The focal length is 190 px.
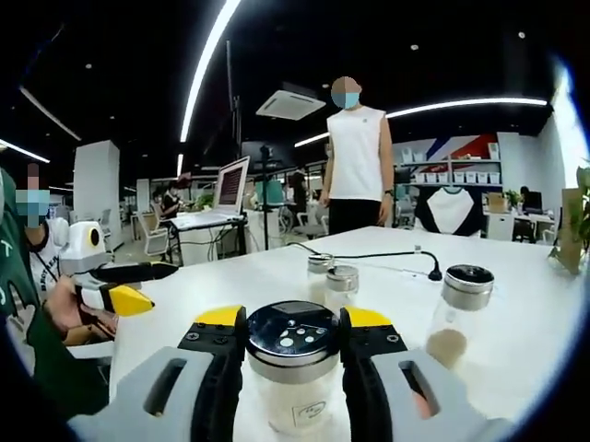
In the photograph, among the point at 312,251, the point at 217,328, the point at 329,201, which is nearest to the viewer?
the point at 217,328

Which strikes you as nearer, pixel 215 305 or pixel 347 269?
pixel 347 269

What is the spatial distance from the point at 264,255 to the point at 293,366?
0.585 metres

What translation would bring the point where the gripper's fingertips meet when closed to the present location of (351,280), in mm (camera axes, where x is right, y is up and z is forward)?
(65, -23, 110)

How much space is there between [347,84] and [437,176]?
13.771ft

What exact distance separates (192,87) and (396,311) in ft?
9.556

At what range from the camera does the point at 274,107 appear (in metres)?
2.881

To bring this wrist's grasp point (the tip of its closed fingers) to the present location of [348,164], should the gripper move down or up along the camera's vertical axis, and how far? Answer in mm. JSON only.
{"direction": "up", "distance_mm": 417}

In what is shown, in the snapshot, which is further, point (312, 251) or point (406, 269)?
point (312, 251)

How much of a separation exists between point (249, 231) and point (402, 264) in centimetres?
184.0

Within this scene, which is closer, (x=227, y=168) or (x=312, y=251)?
(x=312, y=251)

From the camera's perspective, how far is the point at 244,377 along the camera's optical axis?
161mm

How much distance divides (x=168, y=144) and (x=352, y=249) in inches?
208.69

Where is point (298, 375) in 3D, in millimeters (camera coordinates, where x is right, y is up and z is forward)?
(3, -79, 76)

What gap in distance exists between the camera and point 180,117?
3032 mm

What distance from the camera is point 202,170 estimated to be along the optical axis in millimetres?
4810

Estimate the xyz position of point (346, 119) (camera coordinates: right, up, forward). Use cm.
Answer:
(36.1, 68.9, 116.1)

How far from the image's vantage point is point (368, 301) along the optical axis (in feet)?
1.043

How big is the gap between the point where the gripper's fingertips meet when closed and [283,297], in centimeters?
25.3

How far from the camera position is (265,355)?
0.256 ft

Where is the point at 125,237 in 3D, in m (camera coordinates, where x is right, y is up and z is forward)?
(-4.307, -0.428, 3.633)

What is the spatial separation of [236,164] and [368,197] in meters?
0.787

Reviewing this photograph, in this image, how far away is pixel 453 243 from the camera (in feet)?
1.977

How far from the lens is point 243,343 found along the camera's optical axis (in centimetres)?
8.5

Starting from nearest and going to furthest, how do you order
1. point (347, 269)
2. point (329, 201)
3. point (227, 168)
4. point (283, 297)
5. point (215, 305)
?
1. point (347, 269)
2. point (215, 305)
3. point (283, 297)
4. point (227, 168)
5. point (329, 201)

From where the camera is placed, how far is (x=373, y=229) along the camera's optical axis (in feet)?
3.398

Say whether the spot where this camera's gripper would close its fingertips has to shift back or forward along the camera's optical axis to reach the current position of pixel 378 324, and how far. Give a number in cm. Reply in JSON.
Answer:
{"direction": "back", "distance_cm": 5.1}
